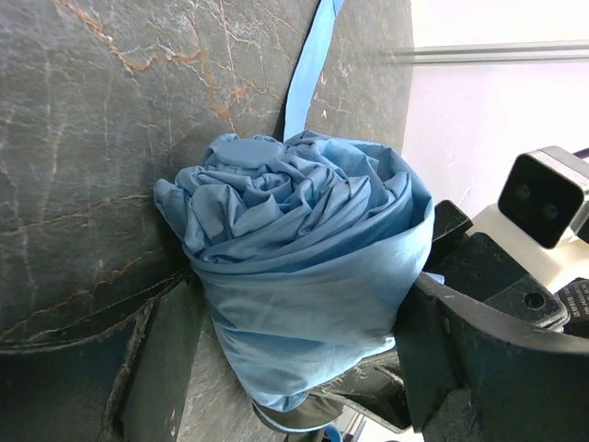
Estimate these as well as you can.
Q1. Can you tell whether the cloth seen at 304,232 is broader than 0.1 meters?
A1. no

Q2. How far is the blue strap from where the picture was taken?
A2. 0.234 meters

